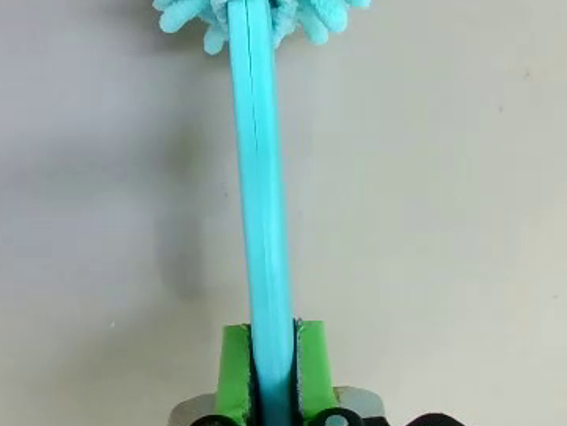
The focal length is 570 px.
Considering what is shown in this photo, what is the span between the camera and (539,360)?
277 millimetres

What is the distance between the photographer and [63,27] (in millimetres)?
188

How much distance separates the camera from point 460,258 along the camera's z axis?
0.25m

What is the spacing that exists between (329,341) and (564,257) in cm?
14.0

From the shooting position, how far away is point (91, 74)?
193 millimetres

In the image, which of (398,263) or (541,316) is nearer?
(398,263)

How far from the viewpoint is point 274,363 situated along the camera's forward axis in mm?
128

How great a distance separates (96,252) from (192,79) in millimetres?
73

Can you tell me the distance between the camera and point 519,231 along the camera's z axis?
26.4 centimetres

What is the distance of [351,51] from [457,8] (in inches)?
2.45

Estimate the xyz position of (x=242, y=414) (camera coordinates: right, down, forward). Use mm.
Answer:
(-8, 42, 114)

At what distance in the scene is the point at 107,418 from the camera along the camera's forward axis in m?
0.20

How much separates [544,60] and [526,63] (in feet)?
0.04

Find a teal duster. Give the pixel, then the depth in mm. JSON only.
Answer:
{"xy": [255, 200], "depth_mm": 124}

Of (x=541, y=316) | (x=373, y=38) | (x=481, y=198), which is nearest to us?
(x=373, y=38)

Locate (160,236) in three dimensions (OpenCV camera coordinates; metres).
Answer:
(-0.045, 0.009, 0.206)

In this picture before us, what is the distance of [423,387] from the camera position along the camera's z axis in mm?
251

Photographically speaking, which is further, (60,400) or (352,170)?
(352,170)
